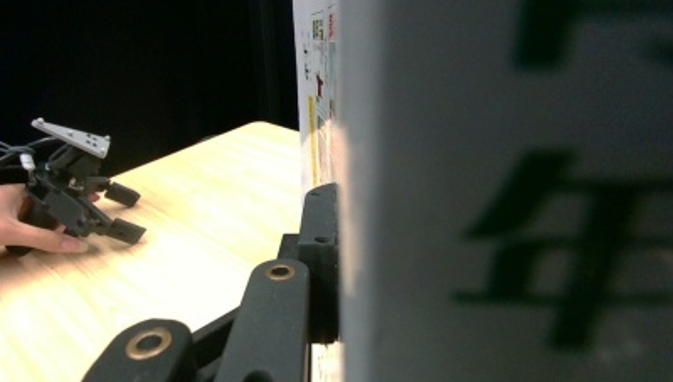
Operator: The spot at (138, 271) and the spot at (84, 42): which of them is farther from the lens?
Robot: The spot at (84, 42)
Operator: The spot at (189, 49) — depth? A rough figure will do.
Robot: 5ft
Operator: Next, the distance between the spot at (189, 49) and the spot at (138, 271). A rough figure will do.
Robot: 5ft
Operator: closest to cam between the spot at (88, 90) and the spot at (185, 46)?
Robot: The spot at (88, 90)
